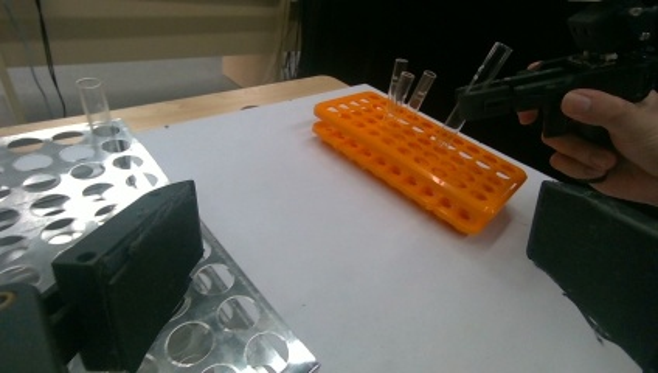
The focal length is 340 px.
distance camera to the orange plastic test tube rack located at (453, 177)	34.9cm
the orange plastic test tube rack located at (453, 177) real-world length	24.4cm
